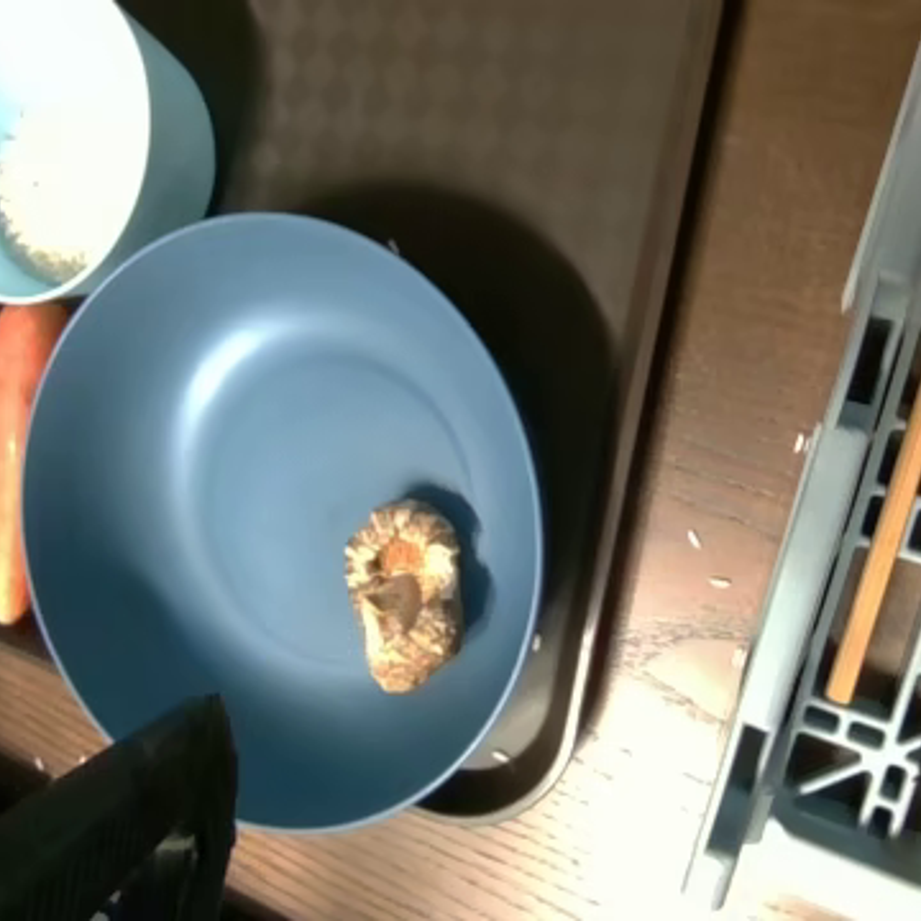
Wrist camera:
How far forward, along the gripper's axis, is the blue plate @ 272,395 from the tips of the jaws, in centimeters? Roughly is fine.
22 centimeters
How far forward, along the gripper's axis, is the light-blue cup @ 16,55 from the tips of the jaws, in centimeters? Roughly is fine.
28 centimeters
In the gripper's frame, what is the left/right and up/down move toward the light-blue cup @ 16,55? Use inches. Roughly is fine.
9 inches left and 3 inches up
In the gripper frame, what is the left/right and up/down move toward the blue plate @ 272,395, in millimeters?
120 millimeters left and 38 millimeters down
